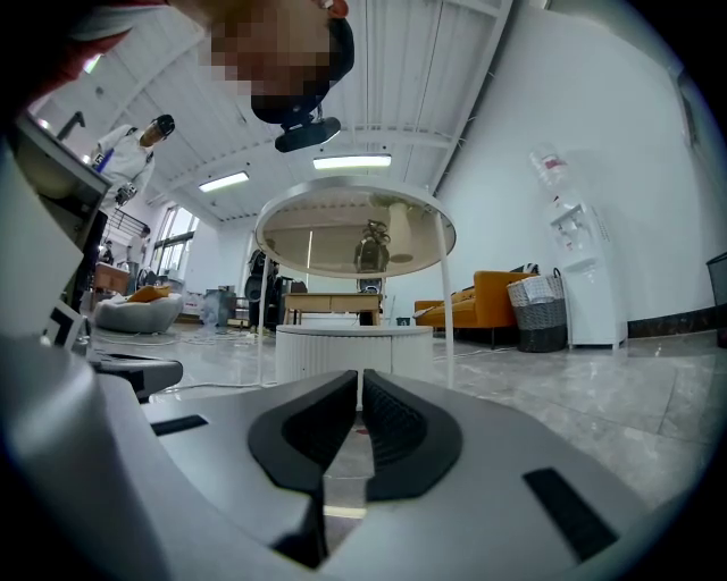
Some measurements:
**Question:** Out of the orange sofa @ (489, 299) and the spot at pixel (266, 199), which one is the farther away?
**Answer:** the spot at pixel (266, 199)

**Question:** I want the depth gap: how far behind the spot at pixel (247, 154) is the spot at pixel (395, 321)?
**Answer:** 4.5 feet

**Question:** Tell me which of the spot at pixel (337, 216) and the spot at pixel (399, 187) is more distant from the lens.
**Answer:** the spot at pixel (337, 216)

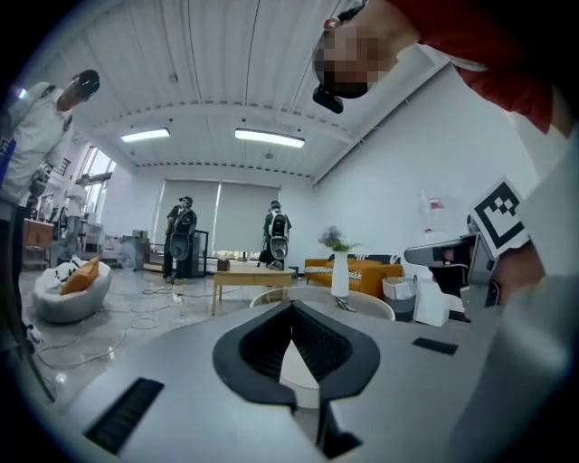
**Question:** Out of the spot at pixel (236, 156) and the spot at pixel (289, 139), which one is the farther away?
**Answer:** the spot at pixel (236, 156)

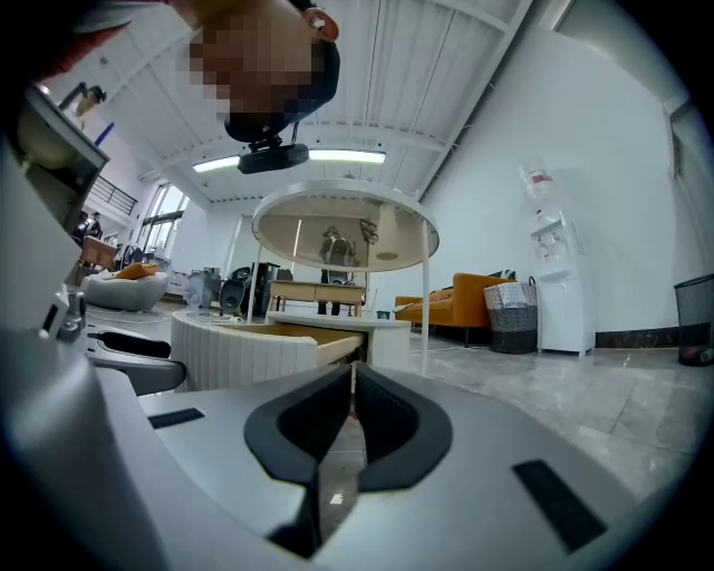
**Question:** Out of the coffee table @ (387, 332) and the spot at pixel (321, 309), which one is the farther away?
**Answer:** the spot at pixel (321, 309)

